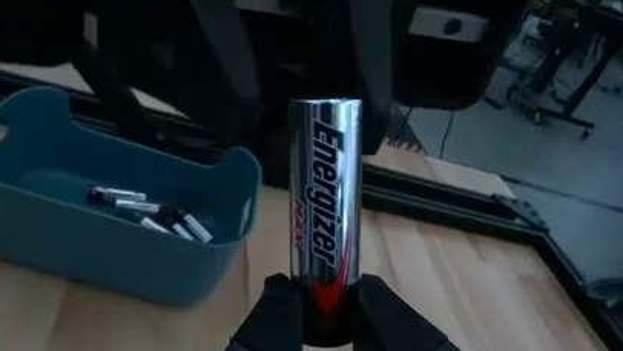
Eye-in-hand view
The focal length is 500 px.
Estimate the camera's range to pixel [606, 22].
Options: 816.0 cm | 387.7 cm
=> 387.7 cm
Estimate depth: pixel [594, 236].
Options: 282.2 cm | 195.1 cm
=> 282.2 cm
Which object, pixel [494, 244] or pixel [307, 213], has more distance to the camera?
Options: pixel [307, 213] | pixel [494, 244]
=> pixel [494, 244]
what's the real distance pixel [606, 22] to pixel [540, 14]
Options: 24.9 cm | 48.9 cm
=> 48.9 cm
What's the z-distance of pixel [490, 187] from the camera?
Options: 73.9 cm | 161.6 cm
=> 73.9 cm
